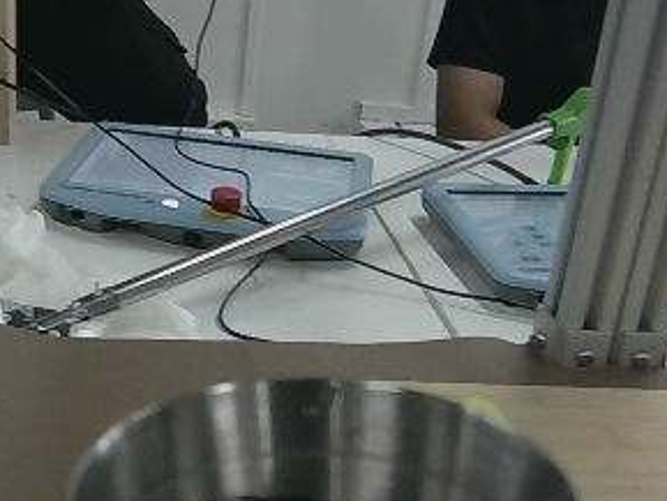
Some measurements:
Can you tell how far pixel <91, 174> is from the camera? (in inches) 39.0
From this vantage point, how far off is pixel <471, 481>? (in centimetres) 18.9
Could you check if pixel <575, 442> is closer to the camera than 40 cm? No
